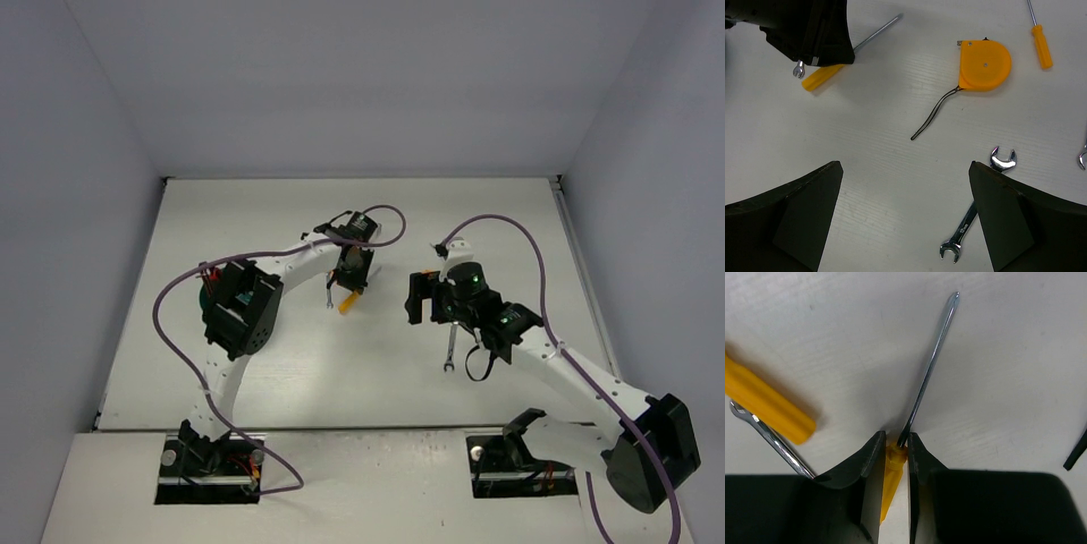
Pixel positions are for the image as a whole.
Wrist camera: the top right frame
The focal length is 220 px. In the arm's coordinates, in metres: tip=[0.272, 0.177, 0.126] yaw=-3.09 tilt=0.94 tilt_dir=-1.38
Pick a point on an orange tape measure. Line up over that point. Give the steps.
Orange tape measure: at (983, 63)
Spot straight below the gripper: (926, 159)
Offset right in the picture ≈ 0.069 m
Offset up in the picture ≈ 0.107 m
Picture right, in the arm's axes = (cos(yaw), sin(yaw)) = (cos(-3.09), sin(-3.09)) = (-0.999, -0.052)
Picture up, in the arm's axes = (-sin(yaw), cos(yaw)) = (0.052, -0.999)
Move = offset right × picture right + offset up × picture up = 0.069 × (-0.999, -0.052) + 0.107 × (0.052, -0.999) = (-0.063, -0.110) m
Target = tip + move = (0.272, 0.177) + (-0.063, -0.110) = (0.209, 0.067) m
Length of the move = √((-0.063)² + (-0.110)²) = 0.127 m
Lined up already (within 0.02 m)? 0.127 ≥ 0.02, so no
